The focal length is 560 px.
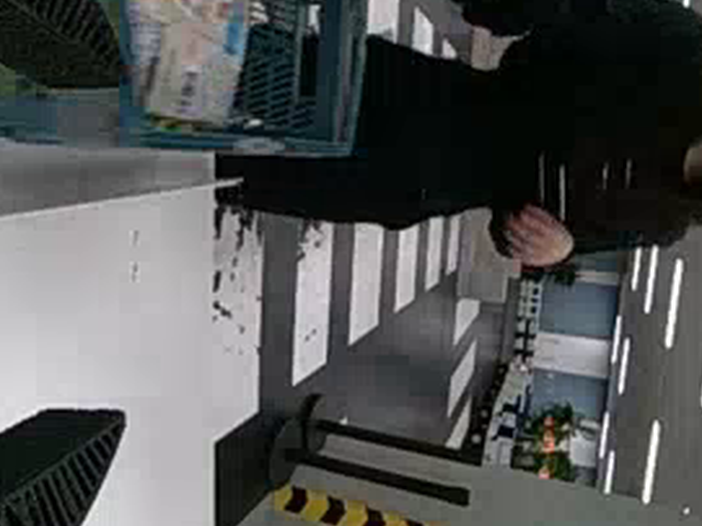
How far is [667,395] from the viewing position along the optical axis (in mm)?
7505

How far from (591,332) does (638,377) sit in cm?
431.2

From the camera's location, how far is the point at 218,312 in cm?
207.6

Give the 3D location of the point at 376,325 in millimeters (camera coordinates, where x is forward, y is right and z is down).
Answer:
(3903, 176, 427)

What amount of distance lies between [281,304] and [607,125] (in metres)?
1.860

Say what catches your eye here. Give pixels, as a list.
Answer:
- crate (242,141)

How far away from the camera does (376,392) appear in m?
4.074

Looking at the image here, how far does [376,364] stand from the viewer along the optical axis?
13.117ft

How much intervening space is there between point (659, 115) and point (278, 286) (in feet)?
6.106

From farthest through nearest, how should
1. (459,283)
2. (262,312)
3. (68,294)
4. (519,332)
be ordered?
(519,332), (459,283), (262,312), (68,294)

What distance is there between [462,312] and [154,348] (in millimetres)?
6760

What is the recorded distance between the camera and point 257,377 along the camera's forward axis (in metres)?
2.400

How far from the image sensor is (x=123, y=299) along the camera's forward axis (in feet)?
1.860

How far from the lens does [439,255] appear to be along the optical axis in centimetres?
549.8

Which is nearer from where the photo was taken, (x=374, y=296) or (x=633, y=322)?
(x=374, y=296)

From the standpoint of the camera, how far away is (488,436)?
8970 millimetres

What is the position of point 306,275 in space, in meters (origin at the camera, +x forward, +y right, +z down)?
(2.743, -0.216, 0.062)

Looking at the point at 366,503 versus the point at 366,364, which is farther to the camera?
the point at 366,364
